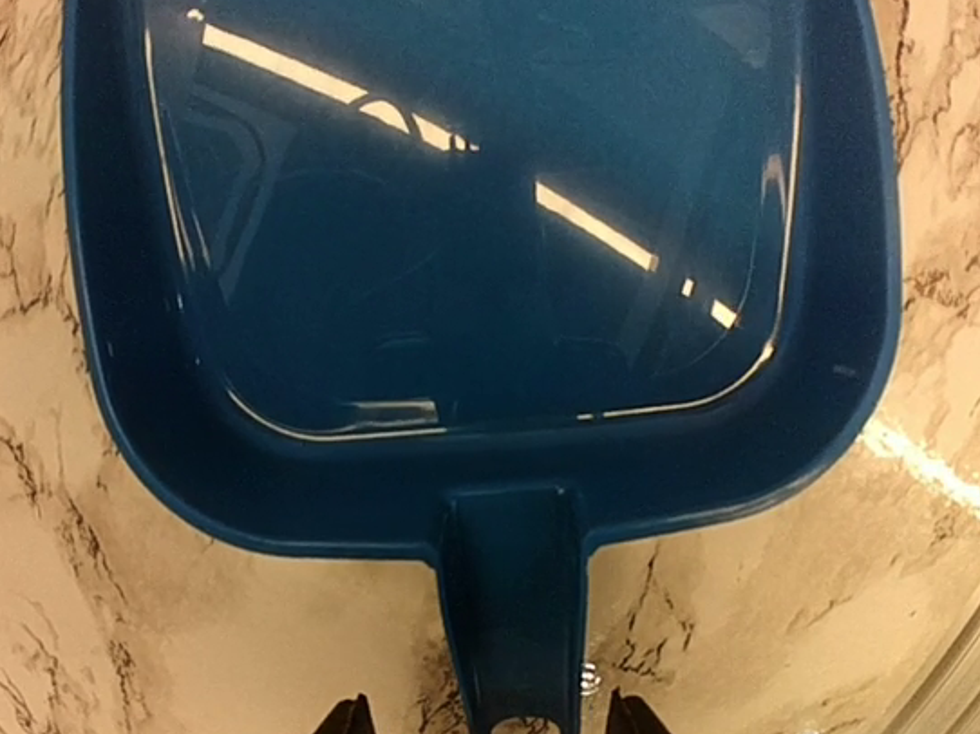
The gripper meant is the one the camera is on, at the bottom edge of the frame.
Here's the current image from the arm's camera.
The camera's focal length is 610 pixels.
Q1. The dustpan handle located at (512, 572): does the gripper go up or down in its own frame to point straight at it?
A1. To aim directly at the dustpan handle located at (512, 572), the end effector must shift, in its own frame, up.

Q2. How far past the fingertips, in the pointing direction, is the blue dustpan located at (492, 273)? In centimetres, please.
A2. The approach-axis offset between the TCP and the blue dustpan located at (492, 273) is 3 cm.

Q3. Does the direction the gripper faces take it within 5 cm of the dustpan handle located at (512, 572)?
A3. Yep.

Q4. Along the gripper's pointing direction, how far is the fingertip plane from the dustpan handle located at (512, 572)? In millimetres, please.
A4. Along the gripper's pointing direction, the dustpan handle located at (512, 572) lies ahead of the fingertips by 6 mm.

